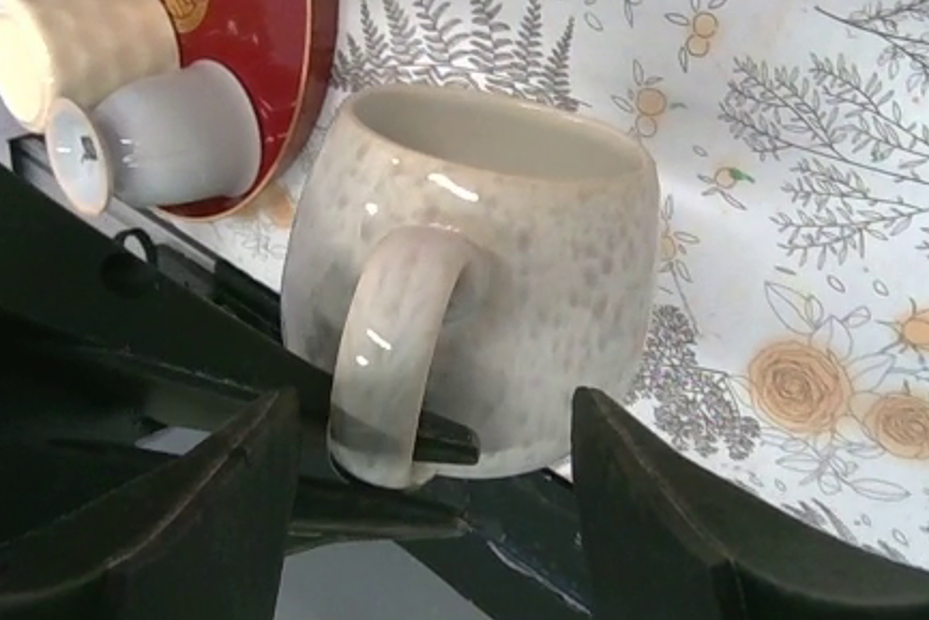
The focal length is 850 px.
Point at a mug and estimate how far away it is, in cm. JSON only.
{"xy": [498, 256], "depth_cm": 17.0}
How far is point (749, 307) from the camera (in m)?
0.338
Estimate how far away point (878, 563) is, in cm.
7.5
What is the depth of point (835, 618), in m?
0.048
